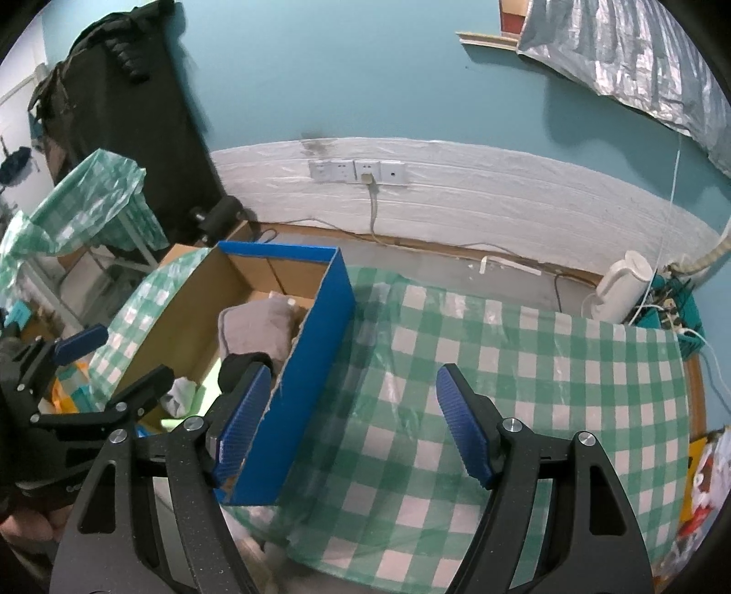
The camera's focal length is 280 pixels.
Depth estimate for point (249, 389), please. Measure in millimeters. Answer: approx. 95 millimeters
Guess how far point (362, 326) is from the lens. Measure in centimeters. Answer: approx. 39.1 centimeters
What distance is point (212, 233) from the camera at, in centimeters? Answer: approx. 101.5 centimeters
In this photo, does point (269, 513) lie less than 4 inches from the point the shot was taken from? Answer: nope
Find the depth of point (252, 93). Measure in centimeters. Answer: approx. 72.8 centimeters
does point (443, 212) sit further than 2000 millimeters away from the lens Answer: nope
